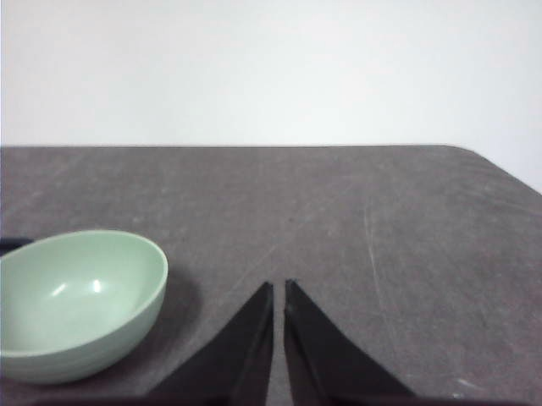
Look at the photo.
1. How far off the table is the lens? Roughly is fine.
Roughly 23 centimetres
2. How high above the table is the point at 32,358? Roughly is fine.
Roughly 5 centimetres
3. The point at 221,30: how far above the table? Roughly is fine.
Roughly 20 centimetres
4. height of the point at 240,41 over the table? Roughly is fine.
Roughly 18 centimetres
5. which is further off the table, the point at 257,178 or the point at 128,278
The point at 128,278
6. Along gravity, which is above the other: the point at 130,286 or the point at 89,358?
The point at 89,358
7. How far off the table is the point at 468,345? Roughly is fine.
Roughly 0 centimetres
